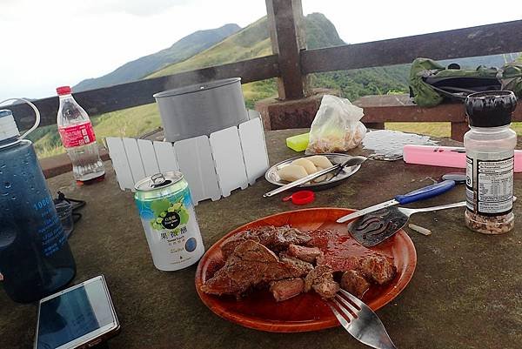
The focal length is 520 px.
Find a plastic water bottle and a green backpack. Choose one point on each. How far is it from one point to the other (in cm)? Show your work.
Plastic water bottle: at (78, 139), depth ≈ 101.1 cm
Green backpack: at (459, 81), depth ≈ 144.6 cm
Offset across the image ≈ 93.6 cm
Depth offset = 144.6 − 101.1 = 43.5 cm
Distance = √(offset across the image² + depth offset²) = √(93.6² + 43.5²) = 103.2 cm
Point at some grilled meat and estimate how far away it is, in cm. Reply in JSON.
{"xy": [251, 270], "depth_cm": 54.6}
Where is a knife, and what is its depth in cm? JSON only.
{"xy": [404, 198], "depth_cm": 69.6}
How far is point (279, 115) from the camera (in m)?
1.669
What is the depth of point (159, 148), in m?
0.827
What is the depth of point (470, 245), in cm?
59.8
